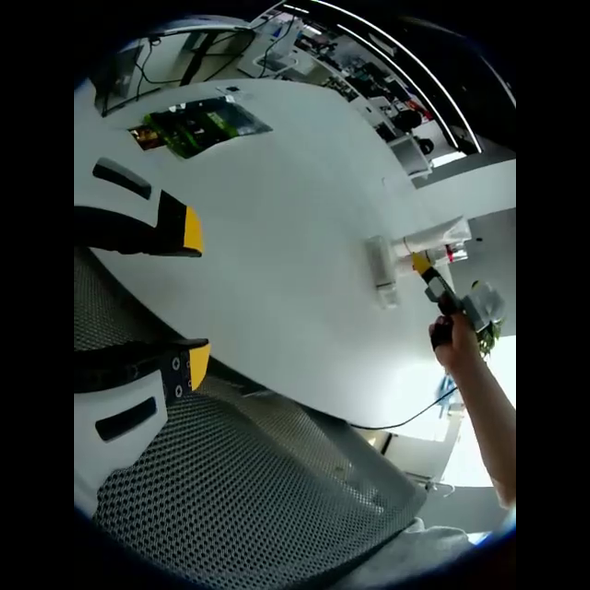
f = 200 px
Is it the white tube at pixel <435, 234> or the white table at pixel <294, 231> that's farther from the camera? The white tube.
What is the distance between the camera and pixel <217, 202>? 16 centimeters.
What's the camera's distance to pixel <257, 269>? 18 centimeters.
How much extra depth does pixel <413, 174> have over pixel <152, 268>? 127 centimeters.
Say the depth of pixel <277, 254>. 20 centimeters.
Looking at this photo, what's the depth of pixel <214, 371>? 16 centimeters.
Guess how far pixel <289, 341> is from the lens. 19 centimeters.
